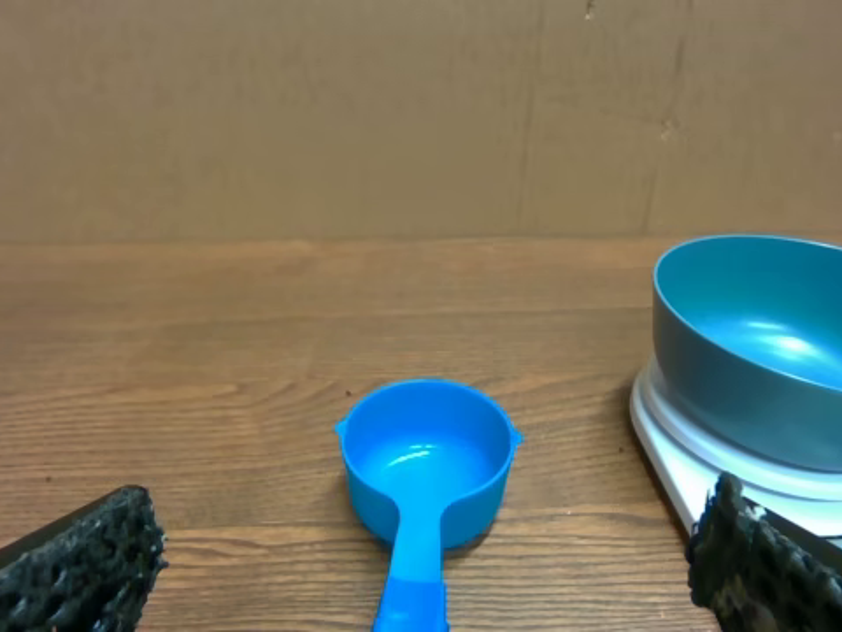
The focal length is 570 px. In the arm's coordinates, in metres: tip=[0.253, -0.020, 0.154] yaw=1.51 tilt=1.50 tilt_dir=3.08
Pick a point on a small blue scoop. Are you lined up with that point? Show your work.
Small blue scoop: at (430, 439)
Spot straight below the gripper: below the picture
Offset right in the picture ≈ 0.002 m
Offset up in the picture ≈ 0.178 m
Picture right, in the arm's axes = (cos(yaw), sin(yaw)) = (cos(1.51), sin(1.51)) = (0.061, 0.998)
Picture up, in the arm's axes = (-sin(yaw), cos(yaw)) = (-0.998, 0.061)
Move = offset right · picture right + offset up · picture up = 0.002 · (0.061, 0.998) + 0.178 · (-0.998, 0.061) = (-0.178, 0.013) m
New position = tip + move = (0.253, -0.020) + (-0.178, 0.013) = (0.075, -0.007) m
Distance to move = √((-0.178)² + 0.013²) = 0.178 m
Lined up (within 0.02 m)? 0.178 ≥ 0.02, so no
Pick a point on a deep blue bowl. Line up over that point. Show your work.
Deep blue bowl: at (828, 351)
Spot straight below the gripper: below the picture
Offset right in the picture ≈ 0.252 m
Offset up in the picture ≈ 0.233 m
Picture right, in the arm's axes = (cos(yaw), sin(yaw)) = (cos(1.51), sin(1.51)) = (0.061, 0.998)
Picture up, in the arm's axes = (-sin(yaw), cos(yaw)) = (-0.998, 0.061)
Move = offset right · picture right + offset up · picture up = 0.252 · (0.061, 0.998) + 0.233 · (-0.998, 0.061) = (-0.217, 0.266) m
New position = tip + move = (0.253, -0.020) + (-0.217, 0.266) = (0.036, 0.246) m
Distance to move = √((-0.217)² + 0.266²) = 0.343 m
Lined up before the move (within 0.02 m)? 0.343 ≥ 0.02, so no
